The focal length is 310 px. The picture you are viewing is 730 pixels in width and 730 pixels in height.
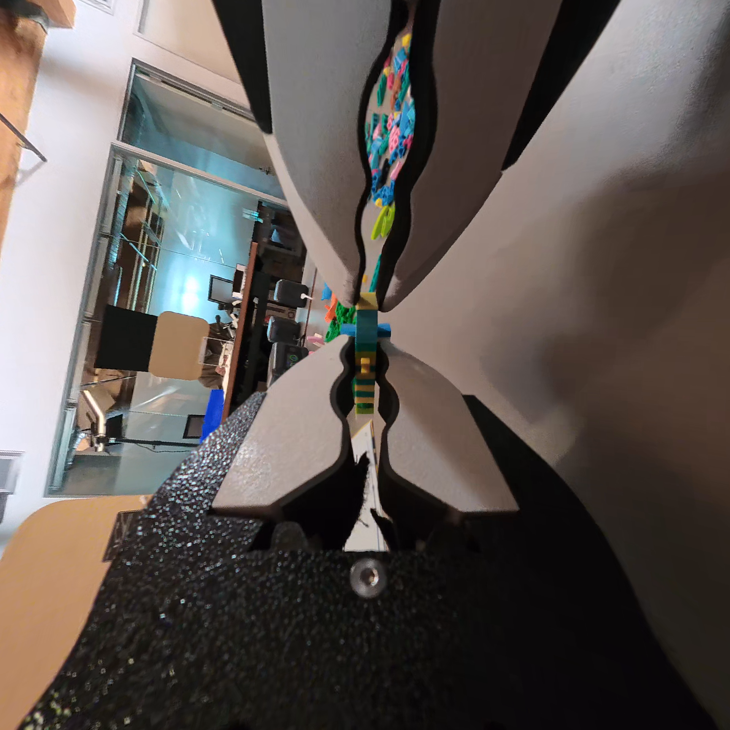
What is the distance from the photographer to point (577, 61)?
0.07 m

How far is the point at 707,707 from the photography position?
2.61 inches

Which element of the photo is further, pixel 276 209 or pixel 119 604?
pixel 276 209

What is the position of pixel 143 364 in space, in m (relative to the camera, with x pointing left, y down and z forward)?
(1.097, -0.003, 1.514)

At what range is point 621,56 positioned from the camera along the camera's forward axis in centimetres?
10.8

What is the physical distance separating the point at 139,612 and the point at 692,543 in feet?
0.38

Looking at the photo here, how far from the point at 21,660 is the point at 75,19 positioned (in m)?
5.33

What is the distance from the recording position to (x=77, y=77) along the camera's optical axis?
312.1 centimetres

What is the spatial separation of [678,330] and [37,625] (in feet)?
2.30

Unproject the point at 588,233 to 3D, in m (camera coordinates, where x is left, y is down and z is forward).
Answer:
(-0.079, -0.047, 0.108)

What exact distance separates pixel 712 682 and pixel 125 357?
183.8 cm

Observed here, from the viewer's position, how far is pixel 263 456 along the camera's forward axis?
0.07 meters

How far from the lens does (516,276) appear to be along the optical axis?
0.14 meters

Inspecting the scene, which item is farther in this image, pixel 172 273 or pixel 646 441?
pixel 172 273

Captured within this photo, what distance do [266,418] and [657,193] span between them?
0.13m

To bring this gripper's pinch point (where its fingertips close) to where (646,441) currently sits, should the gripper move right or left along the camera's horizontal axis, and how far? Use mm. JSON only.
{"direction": "right", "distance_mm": 77}

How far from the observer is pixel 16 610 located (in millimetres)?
409

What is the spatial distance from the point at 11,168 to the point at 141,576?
15.592ft

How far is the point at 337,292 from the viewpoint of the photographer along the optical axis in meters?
0.11

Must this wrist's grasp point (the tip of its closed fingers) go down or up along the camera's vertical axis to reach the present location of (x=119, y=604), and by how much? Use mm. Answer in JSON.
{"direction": "down", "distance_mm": 48}

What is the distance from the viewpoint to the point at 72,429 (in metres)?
3.35

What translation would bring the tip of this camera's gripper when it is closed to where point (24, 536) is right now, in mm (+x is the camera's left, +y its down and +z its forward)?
(512, 267, 316)

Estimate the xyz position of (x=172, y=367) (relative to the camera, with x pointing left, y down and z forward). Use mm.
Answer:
(1000, 15, 1587)

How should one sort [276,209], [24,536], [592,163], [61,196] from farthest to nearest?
1. [276,209]
2. [61,196]
3. [24,536]
4. [592,163]

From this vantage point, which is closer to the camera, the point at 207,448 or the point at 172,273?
the point at 207,448

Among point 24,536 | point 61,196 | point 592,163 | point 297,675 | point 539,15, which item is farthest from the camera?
point 61,196

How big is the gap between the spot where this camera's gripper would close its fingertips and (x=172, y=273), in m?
4.19
